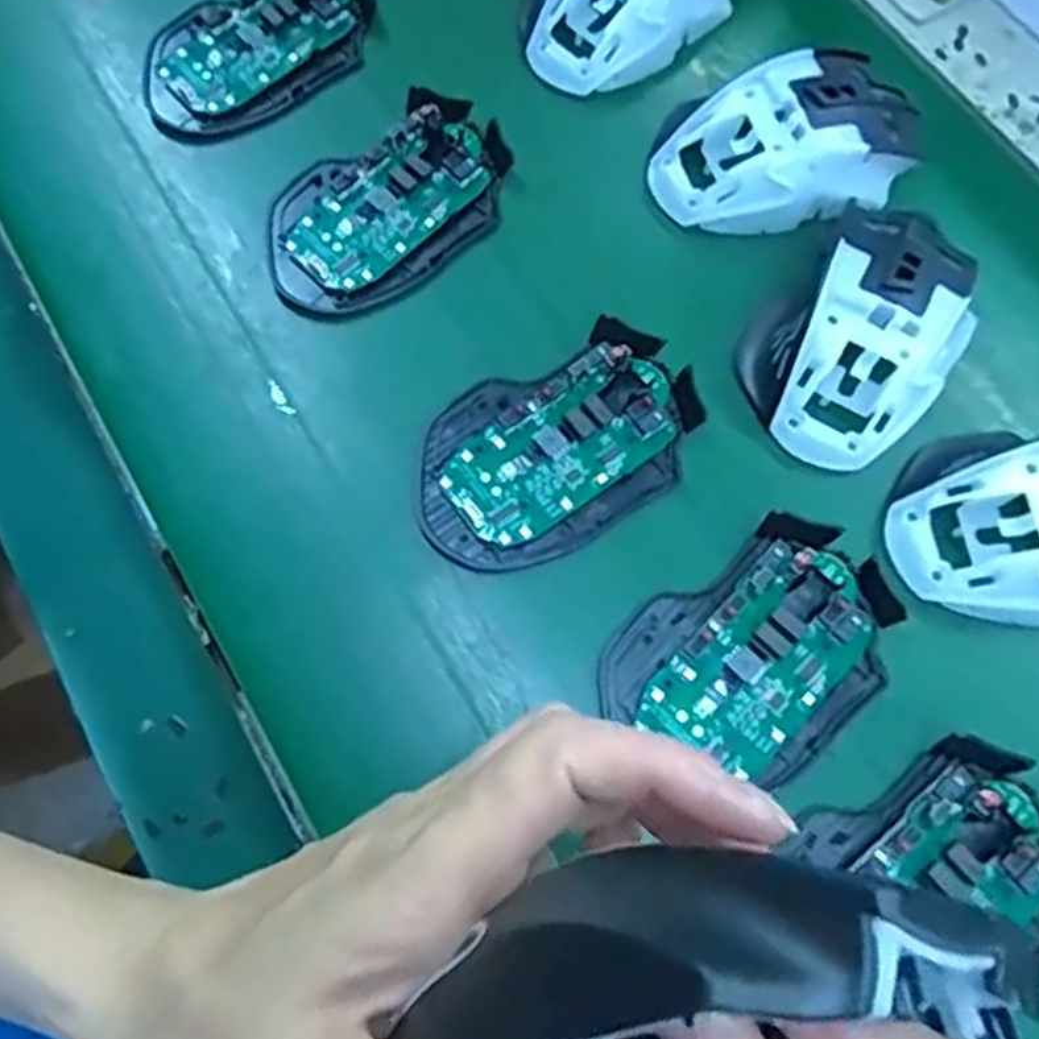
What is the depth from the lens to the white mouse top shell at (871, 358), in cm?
35.3
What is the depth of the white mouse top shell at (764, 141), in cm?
38.7
